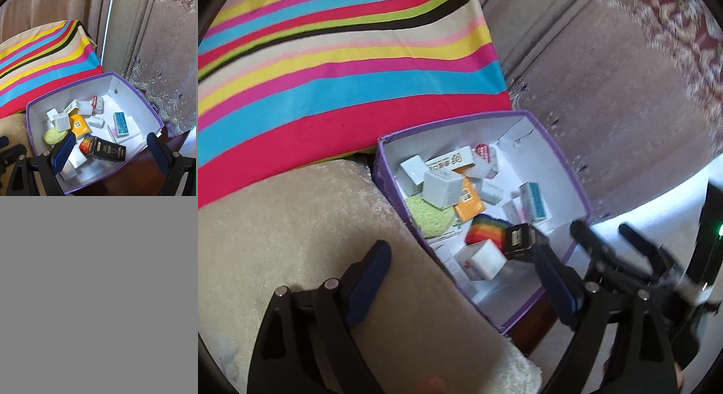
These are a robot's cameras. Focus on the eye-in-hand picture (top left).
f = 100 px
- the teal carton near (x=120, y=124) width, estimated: 0.034 metres
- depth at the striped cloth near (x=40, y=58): 0.353 metres
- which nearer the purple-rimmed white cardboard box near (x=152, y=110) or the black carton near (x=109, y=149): the black carton
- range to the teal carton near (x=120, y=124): 0.274 metres
